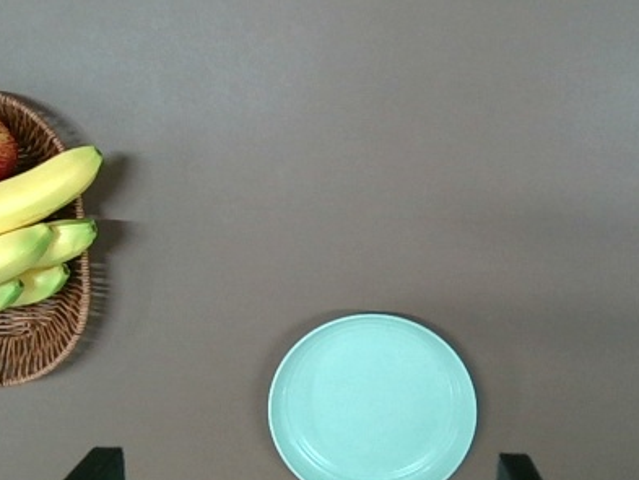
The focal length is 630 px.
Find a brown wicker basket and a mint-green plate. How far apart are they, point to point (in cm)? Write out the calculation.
Brown wicker basket: pixel (15, 345), depth: about 61.5 cm
Mint-green plate: pixel (373, 399), depth: about 62.0 cm
Difference in the image plane: about 35.5 cm
Depth difference = 62.0 - 61.5 = 0.5 cm
Distance = sqrt(difference in the image plane^2 + depth difference^2) = sqrt(35.5^2 + 0.5^2) = 35.5 cm
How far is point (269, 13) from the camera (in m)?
0.559
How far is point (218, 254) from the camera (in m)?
0.604
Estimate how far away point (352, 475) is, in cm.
63.2
